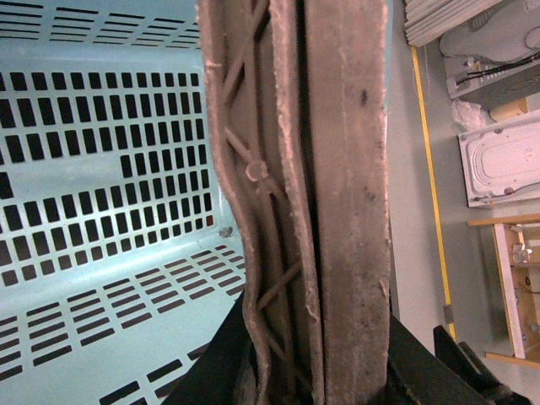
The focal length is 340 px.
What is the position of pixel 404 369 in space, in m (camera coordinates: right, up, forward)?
(0.026, -0.032, 0.065)

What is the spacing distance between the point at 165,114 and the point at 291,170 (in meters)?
0.290

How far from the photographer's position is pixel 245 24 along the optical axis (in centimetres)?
6.7

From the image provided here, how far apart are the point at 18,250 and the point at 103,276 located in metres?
0.071

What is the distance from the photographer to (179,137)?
1.105 feet

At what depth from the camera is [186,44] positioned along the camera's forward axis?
27.2 centimetres

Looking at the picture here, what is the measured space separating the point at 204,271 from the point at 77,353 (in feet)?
0.397

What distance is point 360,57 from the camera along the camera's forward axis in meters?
0.064

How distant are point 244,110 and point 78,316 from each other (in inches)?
10.82

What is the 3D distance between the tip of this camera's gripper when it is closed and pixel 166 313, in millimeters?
205

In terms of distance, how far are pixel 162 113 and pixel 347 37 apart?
28.8 cm

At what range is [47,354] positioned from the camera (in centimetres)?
23.7

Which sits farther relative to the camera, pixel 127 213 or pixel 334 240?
pixel 127 213

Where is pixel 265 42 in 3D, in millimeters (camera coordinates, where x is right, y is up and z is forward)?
(-1, 33, 67)

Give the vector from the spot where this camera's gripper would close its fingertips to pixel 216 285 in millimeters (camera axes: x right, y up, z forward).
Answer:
(-57, -50, 201)

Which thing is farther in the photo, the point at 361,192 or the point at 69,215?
the point at 69,215

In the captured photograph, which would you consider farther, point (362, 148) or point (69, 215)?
point (69, 215)

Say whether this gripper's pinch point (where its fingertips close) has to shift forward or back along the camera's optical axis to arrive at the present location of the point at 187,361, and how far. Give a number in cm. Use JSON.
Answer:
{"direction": "forward", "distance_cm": 12.9}

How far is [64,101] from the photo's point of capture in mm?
270

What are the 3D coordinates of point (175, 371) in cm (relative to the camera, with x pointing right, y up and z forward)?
(-6.3, -11.1, 22.4)

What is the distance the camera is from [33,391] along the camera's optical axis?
0.696 feet

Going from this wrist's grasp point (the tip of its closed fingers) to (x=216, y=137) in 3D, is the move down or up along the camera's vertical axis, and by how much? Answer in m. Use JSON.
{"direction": "up", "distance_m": 0.036}

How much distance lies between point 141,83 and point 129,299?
0.626 ft

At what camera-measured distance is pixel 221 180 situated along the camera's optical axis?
7.4cm

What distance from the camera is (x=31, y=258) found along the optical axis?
0.280 m
